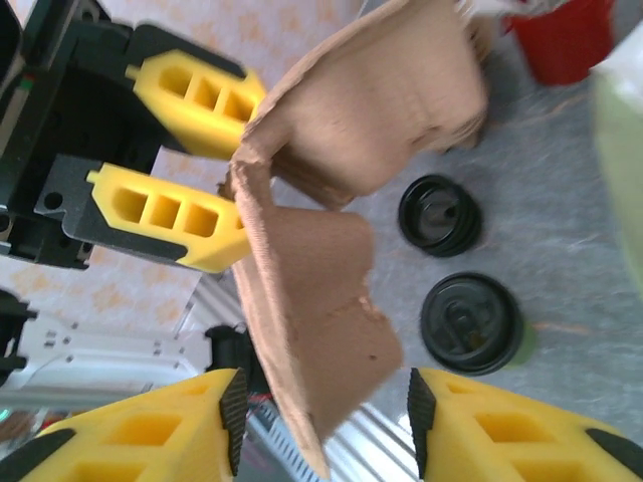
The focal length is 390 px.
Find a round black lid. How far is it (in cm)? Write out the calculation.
Position in the image: (472, 320)
Edge pixels: (421, 323), (522, 323)
Span in pixels = 522 − 421 = 101 px
True span ≈ 8.2 cm
Depth = focal length × true span ÷ span in pixels = 390 × 8.2 ÷ 101 = 31.7 cm
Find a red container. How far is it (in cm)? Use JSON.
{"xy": [566, 40], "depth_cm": 40.9}
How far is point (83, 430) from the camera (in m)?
0.06
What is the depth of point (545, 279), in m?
0.41
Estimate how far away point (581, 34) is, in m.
0.40
